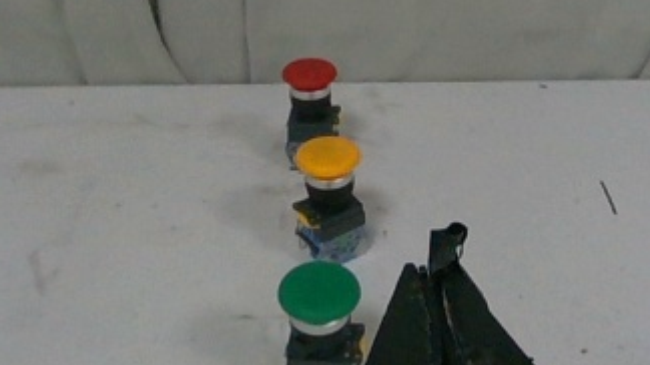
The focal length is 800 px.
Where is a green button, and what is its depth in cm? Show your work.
Position in the image: (319, 291)
Edge pixels: (279, 292), (360, 292)
Size in the image = 360 - 279 = 81 px
Actual size: about 3.7 cm
Distance from the camera = focal length * actual size / size in the image = 800 * 3.7 / 81 = 36.5 cm
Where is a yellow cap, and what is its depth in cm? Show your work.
Position in the image: (328, 159)
Edge pixels: (295, 158), (360, 158)
Size in the image = 360 - 295 = 65 px
Actual size: about 3.7 cm
Distance from the camera = focal length * actual size / size in the image = 800 * 3.7 / 65 = 45.5 cm
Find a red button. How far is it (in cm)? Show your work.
Position in the image: (311, 75)
Edge pixels: (281, 75), (336, 75)
Size in the image = 336 - 281 = 55 px
Actual size: about 3.8 cm
Distance from the camera = focal length * actual size / size in the image = 800 * 3.8 / 55 = 55.3 cm
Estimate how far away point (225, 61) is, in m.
0.684
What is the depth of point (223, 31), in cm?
66.3
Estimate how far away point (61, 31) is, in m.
0.665
